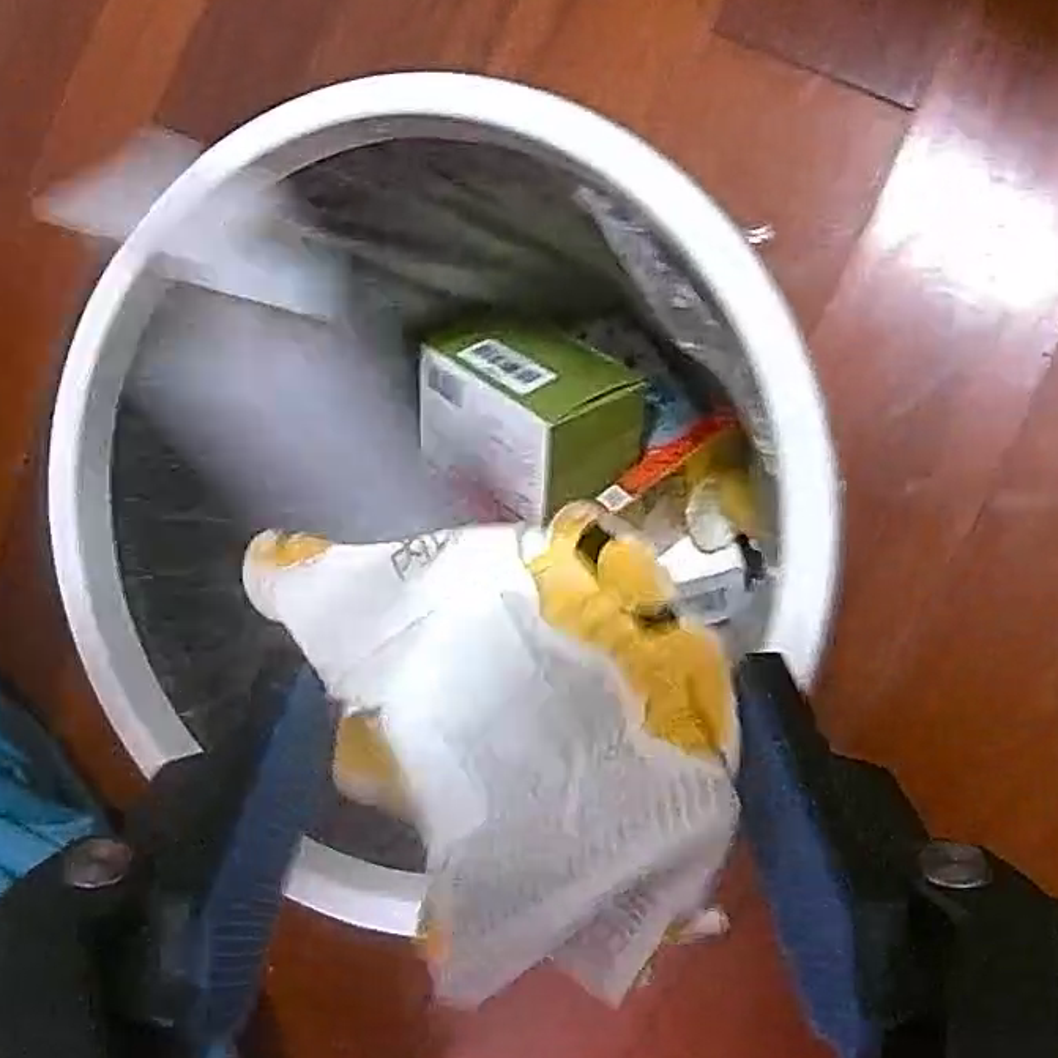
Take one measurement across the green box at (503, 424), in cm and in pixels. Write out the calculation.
True span ≈ 10.1 cm
Opposite edges: (420, 424), (645, 424)
Span in the image = 645 - 420 = 225 px
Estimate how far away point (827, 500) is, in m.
0.222
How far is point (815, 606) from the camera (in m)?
0.223
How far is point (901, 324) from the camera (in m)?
0.472
